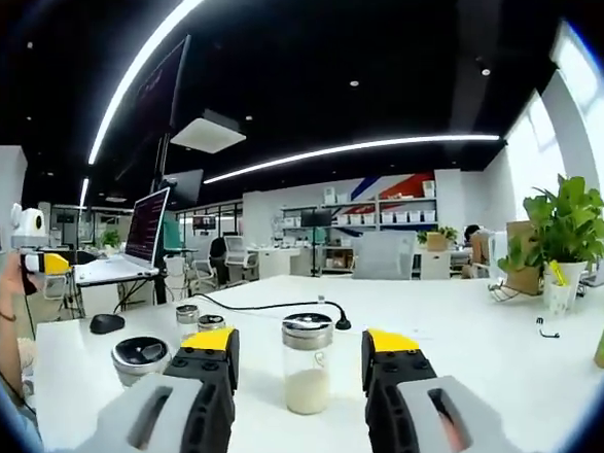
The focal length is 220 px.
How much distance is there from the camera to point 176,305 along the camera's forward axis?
0.57 meters

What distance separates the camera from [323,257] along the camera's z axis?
531.1 centimetres

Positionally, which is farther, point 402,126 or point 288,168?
point 288,168

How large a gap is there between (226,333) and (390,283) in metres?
0.95

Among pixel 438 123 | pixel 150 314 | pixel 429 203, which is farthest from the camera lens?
pixel 429 203

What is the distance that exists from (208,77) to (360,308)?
2.69 metres

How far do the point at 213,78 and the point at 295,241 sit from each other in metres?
4.01

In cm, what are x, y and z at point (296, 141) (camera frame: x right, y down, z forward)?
(-9.6, -159.7, 387.0)

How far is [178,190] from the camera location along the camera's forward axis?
1713mm

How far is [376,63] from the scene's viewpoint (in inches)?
70.67

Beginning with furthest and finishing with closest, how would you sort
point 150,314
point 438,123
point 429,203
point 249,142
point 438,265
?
point 429,203, point 249,142, point 438,123, point 438,265, point 150,314

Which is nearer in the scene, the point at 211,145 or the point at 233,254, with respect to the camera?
the point at 211,145

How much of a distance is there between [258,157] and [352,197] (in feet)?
8.05

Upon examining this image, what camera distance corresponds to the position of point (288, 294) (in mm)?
779

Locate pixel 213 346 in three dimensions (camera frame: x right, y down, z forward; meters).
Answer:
(-0.038, 0.051, 0.078)

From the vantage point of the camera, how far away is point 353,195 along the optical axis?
526.8 cm

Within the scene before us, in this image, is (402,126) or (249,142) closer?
(402,126)

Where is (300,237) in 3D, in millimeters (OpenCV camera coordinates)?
(-26, 262, 5292)

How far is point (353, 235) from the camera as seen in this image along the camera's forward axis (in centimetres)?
508.3

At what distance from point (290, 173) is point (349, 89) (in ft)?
10.26

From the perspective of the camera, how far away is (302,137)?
12.133 ft

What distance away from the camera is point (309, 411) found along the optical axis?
0.18m

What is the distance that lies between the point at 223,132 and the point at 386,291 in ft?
9.95
